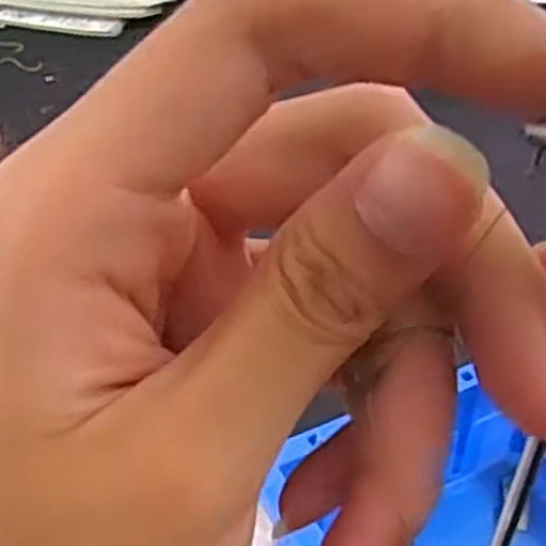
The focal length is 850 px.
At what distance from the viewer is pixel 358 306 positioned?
5.00 inches

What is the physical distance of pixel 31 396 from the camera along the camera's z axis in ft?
0.40

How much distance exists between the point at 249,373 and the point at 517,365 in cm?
4.0

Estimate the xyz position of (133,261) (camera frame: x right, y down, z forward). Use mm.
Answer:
(-21, -2, 126)

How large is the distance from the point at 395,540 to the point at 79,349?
0.06 meters

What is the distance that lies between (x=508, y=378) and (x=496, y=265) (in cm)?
1.7

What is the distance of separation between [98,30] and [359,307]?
0.96m

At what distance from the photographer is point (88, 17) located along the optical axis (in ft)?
3.40

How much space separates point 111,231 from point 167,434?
3.0 centimetres

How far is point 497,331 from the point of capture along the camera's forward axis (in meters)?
0.13

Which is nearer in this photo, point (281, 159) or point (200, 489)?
point (200, 489)

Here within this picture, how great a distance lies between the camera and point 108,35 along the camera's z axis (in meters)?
0.99

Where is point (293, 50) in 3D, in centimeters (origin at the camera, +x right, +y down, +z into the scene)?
(0.2, -3.0, 11.8)

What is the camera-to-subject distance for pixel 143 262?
0.423 feet

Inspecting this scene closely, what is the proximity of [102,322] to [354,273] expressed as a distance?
0.04m

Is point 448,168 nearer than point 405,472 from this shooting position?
Yes

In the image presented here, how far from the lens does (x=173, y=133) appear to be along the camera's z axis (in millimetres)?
118

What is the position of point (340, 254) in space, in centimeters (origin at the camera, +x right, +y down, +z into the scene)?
(0.9, -0.2, 12.4)

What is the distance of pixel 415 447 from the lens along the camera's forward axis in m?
0.14

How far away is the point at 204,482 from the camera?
0.394 ft
